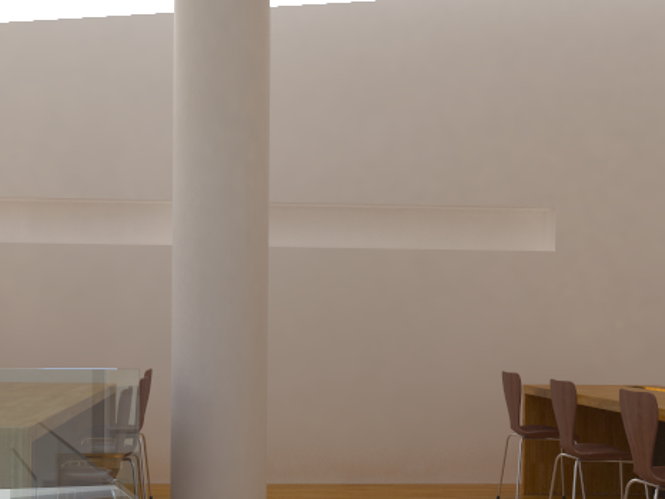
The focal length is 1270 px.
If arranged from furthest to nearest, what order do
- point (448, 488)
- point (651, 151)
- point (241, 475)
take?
1. point (651, 151)
2. point (448, 488)
3. point (241, 475)

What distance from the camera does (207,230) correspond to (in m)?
5.47

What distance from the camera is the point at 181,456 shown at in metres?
5.45

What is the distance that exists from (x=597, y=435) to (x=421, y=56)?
2.42m

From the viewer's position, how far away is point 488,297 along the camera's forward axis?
24.5 feet

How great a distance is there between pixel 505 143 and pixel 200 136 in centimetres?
260

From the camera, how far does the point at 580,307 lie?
753cm

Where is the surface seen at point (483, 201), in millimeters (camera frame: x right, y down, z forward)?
(887, -278, 7513)

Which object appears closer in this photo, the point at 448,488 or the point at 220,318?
the point at 220,318

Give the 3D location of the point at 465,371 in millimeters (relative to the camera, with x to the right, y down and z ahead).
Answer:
(787, 721, 7440)

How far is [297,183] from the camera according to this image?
24.3ft

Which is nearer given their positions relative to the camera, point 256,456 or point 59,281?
point 256,456

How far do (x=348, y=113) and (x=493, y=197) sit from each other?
38.6 inches

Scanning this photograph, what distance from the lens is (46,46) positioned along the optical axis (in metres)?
7.34

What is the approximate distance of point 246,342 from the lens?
5472mm

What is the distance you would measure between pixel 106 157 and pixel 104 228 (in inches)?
17.7

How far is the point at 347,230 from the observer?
301 inches

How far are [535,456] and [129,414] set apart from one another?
12.4 feet

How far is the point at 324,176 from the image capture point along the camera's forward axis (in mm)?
7437

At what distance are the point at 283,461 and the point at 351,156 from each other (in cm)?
183

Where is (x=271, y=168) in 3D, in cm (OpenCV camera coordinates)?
(-35, -46, 742)

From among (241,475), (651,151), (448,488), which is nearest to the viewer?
(241,475)

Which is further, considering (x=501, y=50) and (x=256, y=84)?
(x=501, y=50)
